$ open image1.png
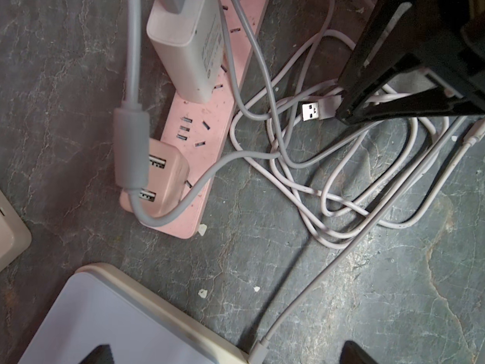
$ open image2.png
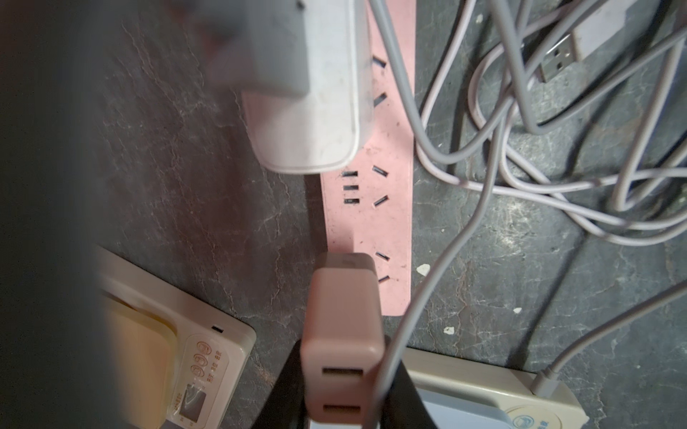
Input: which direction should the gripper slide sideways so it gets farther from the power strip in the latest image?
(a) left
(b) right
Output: a
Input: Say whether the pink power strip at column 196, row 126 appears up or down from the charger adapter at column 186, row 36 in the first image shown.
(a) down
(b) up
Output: a
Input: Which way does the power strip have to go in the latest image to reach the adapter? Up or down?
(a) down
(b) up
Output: a
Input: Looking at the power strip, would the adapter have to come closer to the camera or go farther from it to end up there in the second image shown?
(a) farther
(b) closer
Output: a
